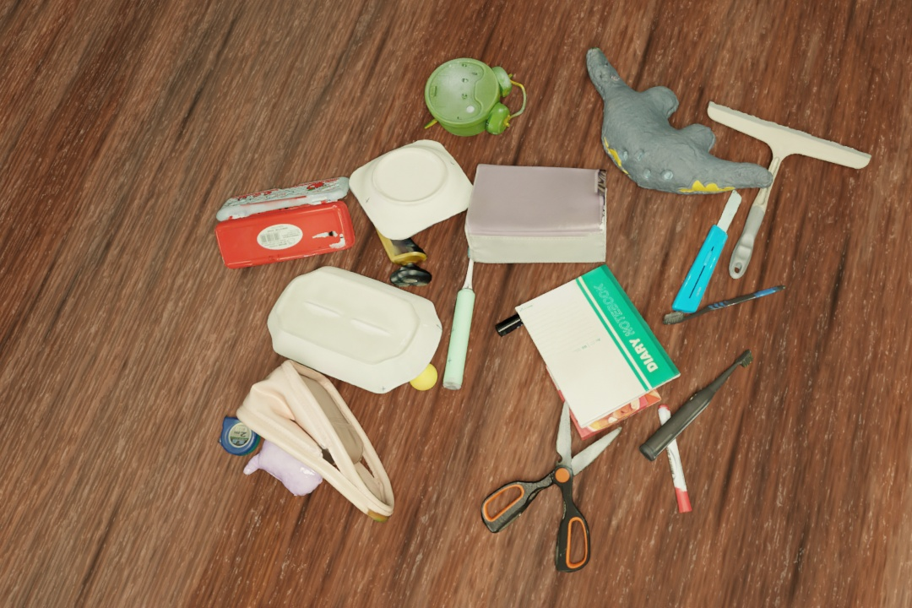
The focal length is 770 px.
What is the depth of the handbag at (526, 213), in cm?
112.8
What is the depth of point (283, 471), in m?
1.06
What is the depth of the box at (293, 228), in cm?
119.1
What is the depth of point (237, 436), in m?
1.09
